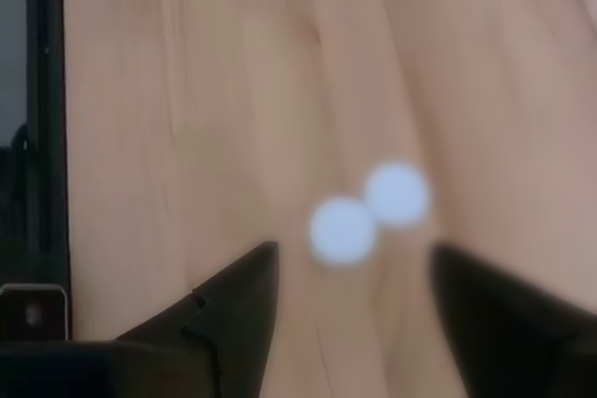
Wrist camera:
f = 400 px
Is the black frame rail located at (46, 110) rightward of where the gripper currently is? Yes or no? No.
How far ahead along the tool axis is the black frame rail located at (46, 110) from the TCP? 13.5 cm.
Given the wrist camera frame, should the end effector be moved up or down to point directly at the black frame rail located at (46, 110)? Up.
